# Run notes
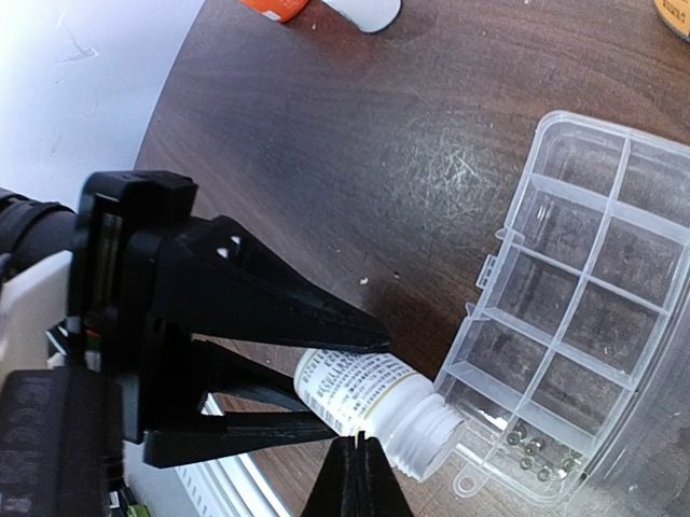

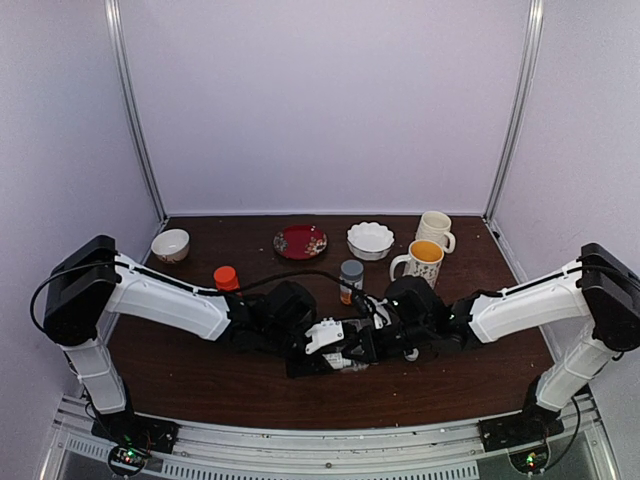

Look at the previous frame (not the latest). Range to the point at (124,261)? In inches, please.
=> 3.2
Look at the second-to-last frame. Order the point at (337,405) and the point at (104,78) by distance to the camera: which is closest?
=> point at (337,405)
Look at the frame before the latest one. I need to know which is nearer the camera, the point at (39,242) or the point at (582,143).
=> point at (39,242)
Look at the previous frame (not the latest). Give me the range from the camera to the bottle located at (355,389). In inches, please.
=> 4.2
